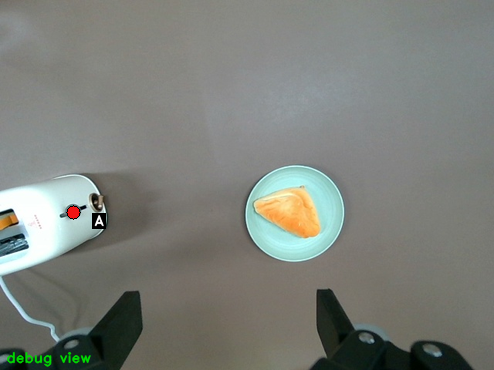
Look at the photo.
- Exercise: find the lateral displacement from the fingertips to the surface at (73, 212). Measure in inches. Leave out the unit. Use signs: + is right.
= -10.8
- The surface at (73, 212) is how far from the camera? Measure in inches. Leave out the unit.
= 18.6
